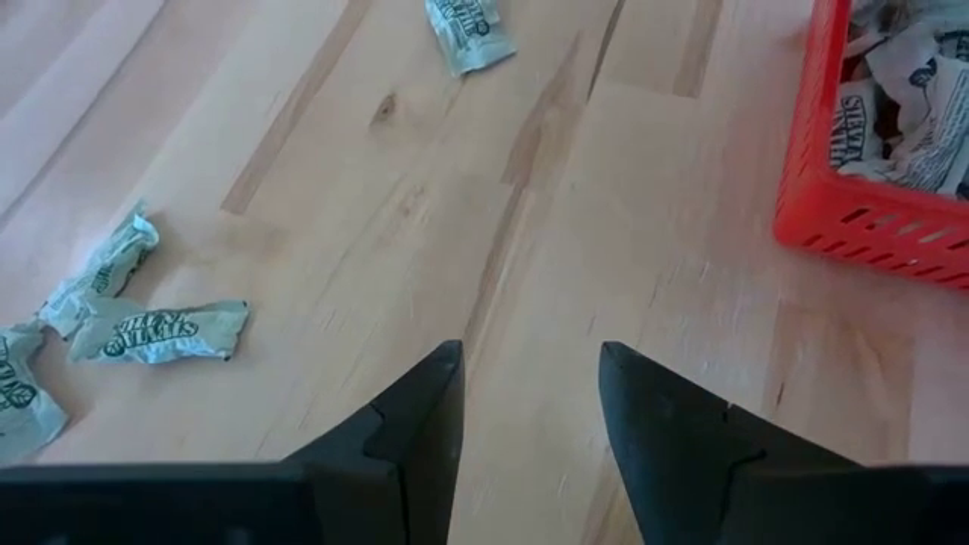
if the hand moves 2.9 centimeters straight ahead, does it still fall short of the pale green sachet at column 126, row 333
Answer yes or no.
yes
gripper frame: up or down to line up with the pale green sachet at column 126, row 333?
down
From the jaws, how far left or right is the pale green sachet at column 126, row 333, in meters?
left 0.139
